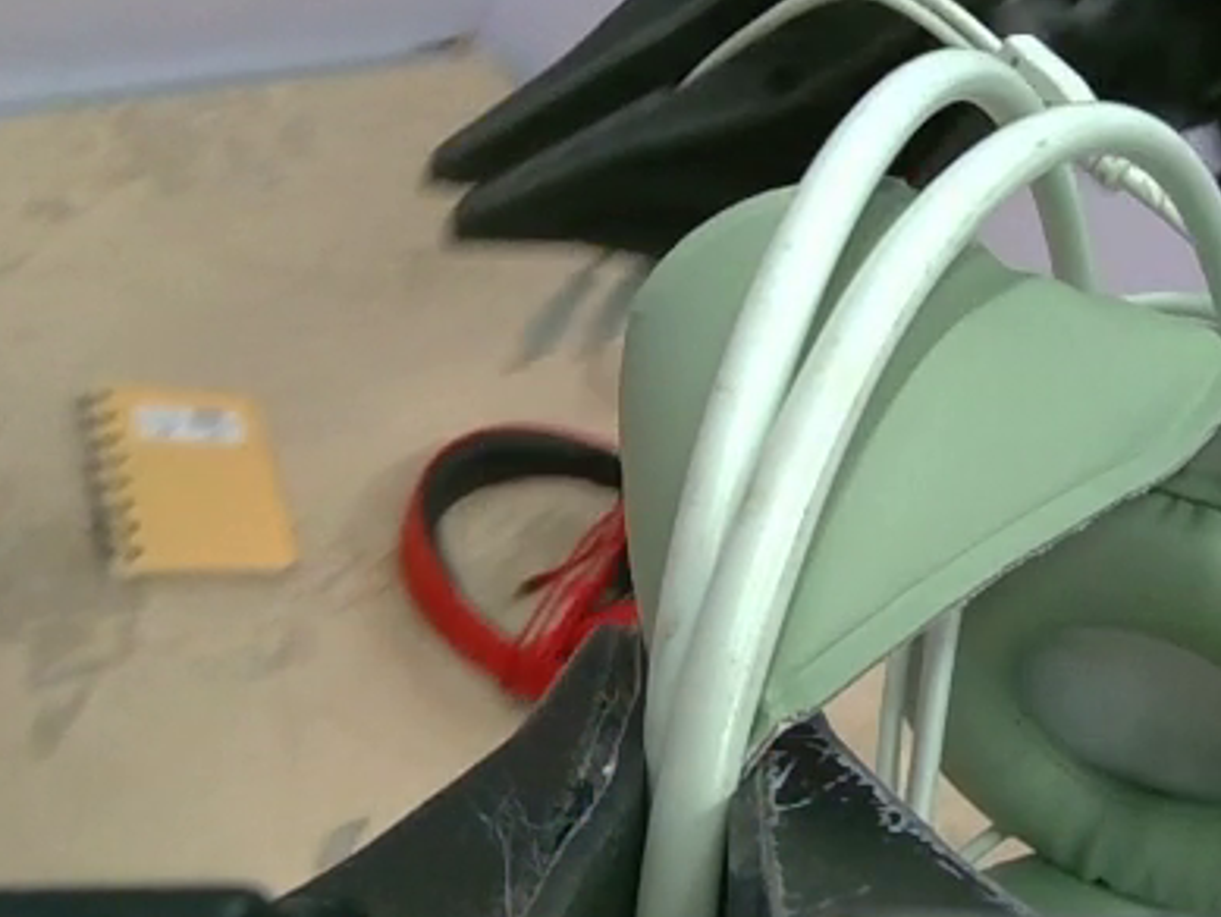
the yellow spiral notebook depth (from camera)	24.4 in
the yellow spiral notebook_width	3.2 in
